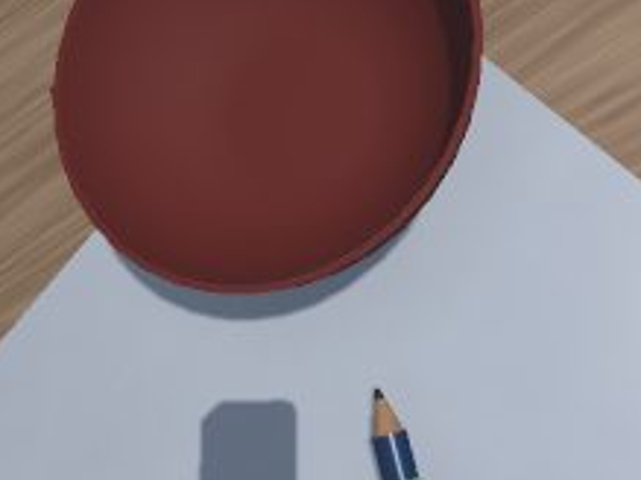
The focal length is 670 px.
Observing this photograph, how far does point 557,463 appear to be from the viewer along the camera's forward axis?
221 millimetres

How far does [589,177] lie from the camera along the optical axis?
237mm

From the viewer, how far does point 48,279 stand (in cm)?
31.7

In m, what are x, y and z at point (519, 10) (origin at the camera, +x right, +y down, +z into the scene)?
(0.079, -0.089, 0.259)

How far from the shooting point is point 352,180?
266 millimetres

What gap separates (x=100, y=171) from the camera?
271 millimetres

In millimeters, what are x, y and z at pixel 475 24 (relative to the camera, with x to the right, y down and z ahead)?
(50, -68, 213)

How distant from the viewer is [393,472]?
22.9 cm

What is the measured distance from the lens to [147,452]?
0.924 ft

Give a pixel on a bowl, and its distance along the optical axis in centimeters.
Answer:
(267, 68), 29.0 centimeters

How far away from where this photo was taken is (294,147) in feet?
0.915
